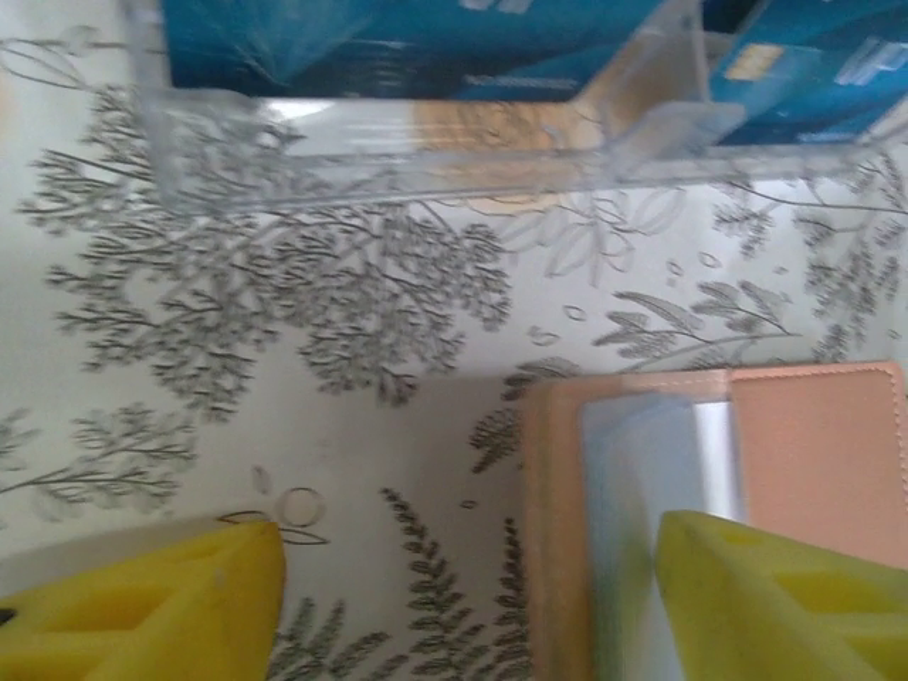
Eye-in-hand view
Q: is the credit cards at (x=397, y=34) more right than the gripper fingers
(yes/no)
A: No.
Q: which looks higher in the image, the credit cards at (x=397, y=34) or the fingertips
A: The credit cards at (x=397, y=34) is higher in the image.
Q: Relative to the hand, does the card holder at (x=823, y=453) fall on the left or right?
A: Pretty sure it's right.
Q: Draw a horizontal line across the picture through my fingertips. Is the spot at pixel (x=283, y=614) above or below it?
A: The spot at pixel (x=283, y=614) appears below the fingertips in the picture.
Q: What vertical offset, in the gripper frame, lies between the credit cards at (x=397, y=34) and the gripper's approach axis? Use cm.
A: Shift 7.8 centimeters up to line up.
